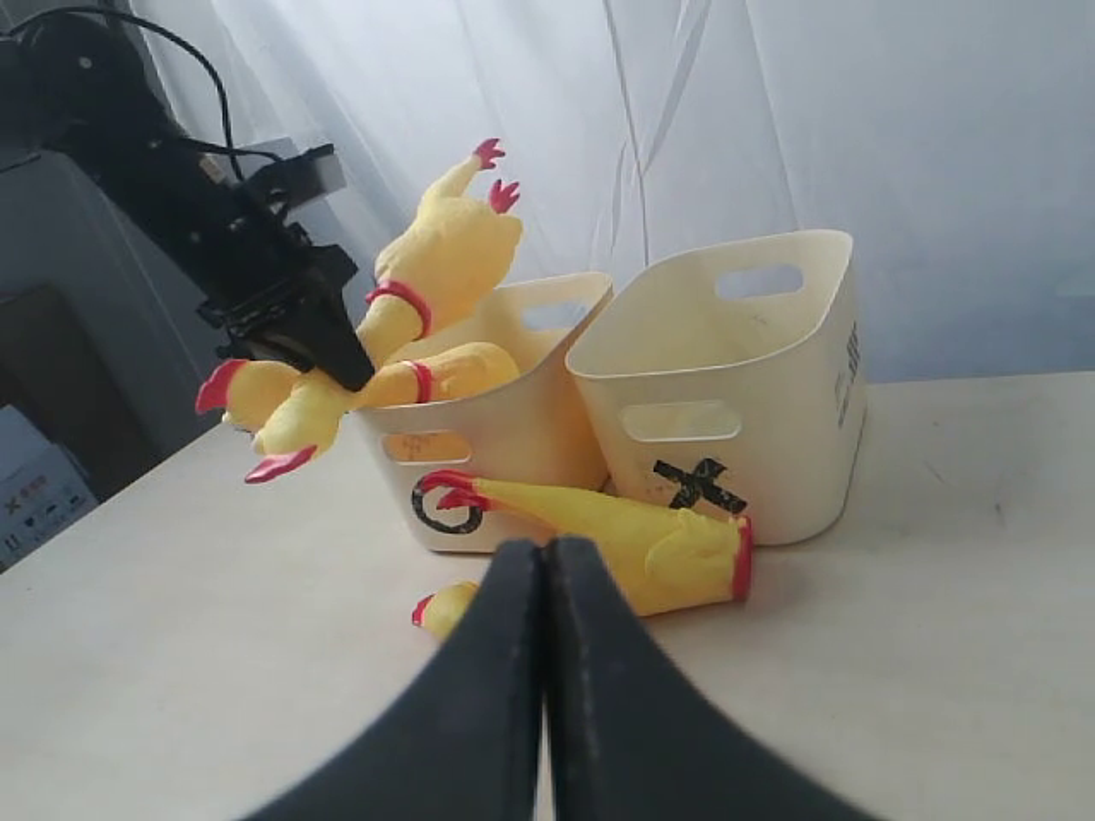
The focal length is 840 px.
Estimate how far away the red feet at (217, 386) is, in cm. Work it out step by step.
Real span: about 3.7 cm
Edge pixels: (206, 411), (230, 360)
Apparent span = sqrt((230 - 206)^2 + (411 - 360)^2) = 56 px
Distance from the camera = focal length * real span / apparent span = 840 * 3.7 / 56 = 55.5 cm
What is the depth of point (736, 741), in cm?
6.9
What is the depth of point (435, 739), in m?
0.070
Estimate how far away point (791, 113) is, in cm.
77.4
